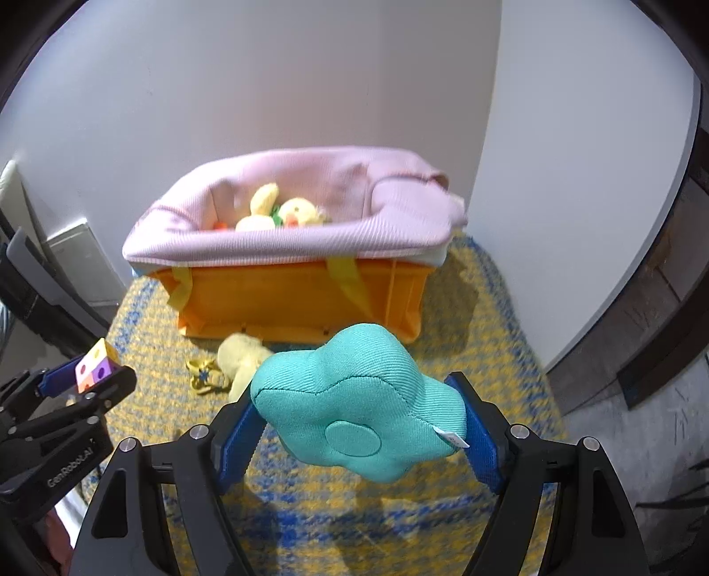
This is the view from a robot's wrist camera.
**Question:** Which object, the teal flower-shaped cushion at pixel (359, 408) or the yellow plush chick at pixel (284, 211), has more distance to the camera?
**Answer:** The yellow plush chick

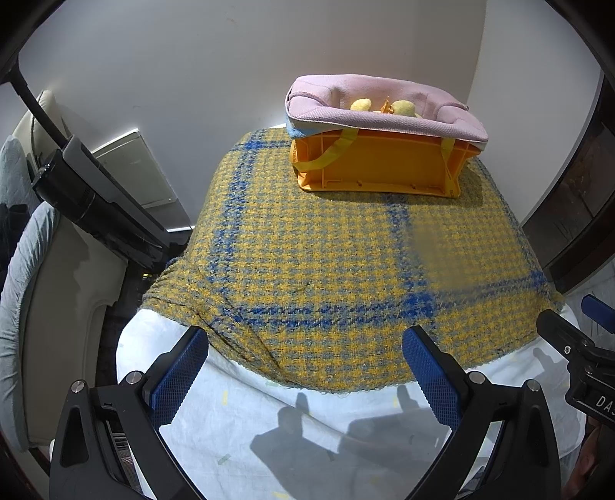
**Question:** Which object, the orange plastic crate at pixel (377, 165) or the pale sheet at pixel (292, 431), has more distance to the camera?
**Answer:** The orange plastic crate

